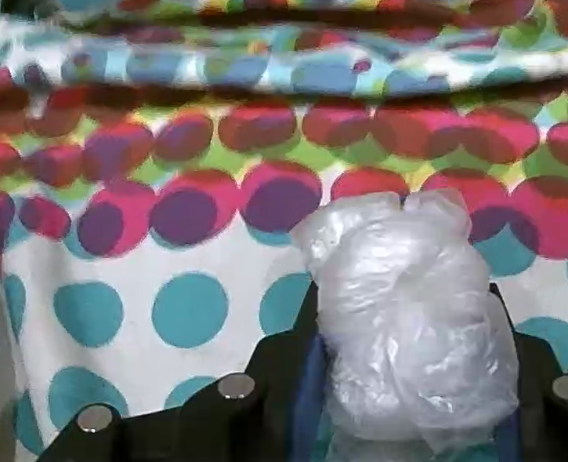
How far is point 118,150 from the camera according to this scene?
186 mm

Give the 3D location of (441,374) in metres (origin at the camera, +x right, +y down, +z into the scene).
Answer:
(0.028, 0.027, 0.083)

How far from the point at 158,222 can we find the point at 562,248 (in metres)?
0.133

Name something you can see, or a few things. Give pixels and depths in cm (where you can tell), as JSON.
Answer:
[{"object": "crumpled clear plastic bag", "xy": [406, 315]}, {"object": "polka-dot tablecloth", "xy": [223, 298], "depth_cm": 14.4}]

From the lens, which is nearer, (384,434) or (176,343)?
(384,434)

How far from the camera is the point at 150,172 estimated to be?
0.177 m

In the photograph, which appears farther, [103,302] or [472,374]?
[103,302]

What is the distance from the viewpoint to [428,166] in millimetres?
157

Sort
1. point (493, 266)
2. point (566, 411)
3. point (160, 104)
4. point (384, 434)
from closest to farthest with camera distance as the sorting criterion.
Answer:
point (566, 411) → point (384, 434) → point (493, 266) → point (160, 104)

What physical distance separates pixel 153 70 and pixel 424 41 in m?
0.114

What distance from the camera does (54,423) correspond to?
0.115 meters

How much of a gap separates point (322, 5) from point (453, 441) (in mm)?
180

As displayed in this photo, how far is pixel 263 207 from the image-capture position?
0.520 feet

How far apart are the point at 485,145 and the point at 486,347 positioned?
96 millimetres

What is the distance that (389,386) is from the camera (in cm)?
8.7

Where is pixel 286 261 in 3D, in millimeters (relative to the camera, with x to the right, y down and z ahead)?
(1, 9, 147)

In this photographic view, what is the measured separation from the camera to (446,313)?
8.7cm

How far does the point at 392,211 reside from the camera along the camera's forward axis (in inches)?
4.23
